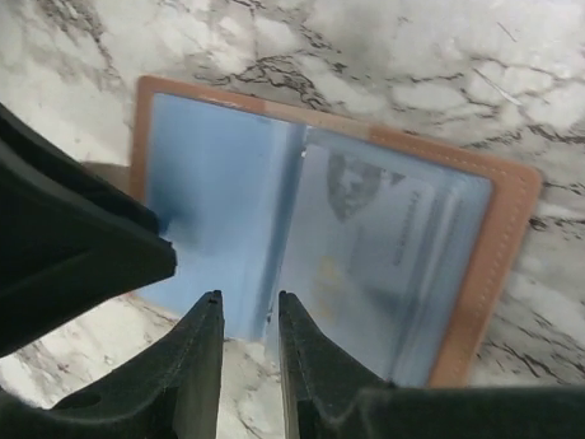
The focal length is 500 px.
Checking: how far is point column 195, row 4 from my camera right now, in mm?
approx. 217 millimeters
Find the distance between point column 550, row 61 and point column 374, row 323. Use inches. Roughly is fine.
approx. 4 inches
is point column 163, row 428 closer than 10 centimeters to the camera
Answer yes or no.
yes
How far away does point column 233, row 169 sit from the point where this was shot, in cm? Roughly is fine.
approx. 20 centimeters
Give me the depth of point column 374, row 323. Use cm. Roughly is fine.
approx. 17 centimeters
